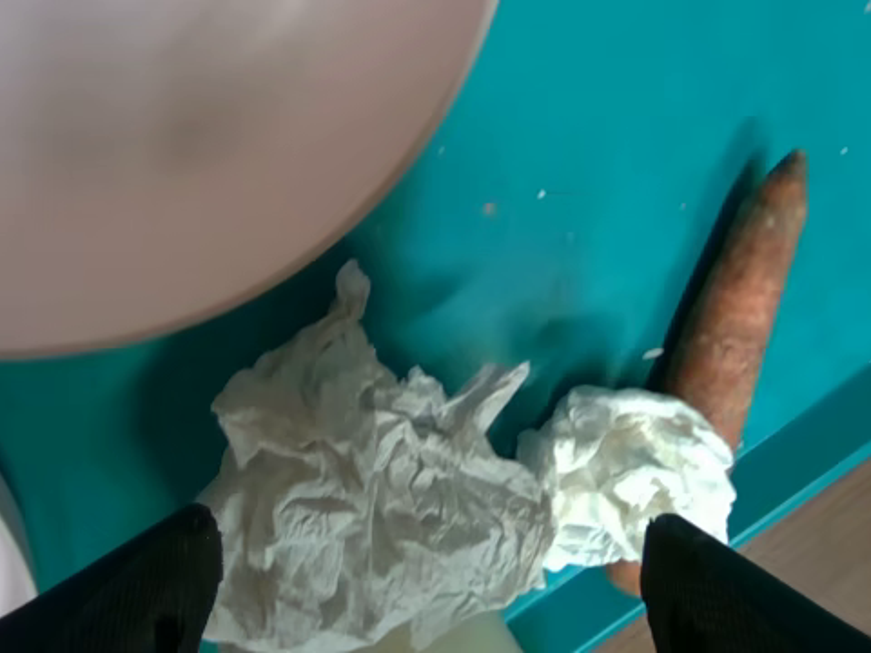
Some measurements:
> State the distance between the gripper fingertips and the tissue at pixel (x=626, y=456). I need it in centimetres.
Approximately 6.1 cm.
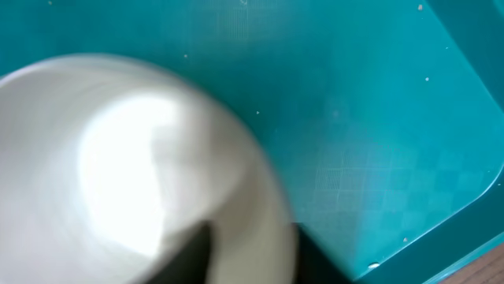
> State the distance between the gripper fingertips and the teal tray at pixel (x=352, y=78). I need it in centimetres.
Approximately 8.5 cm.
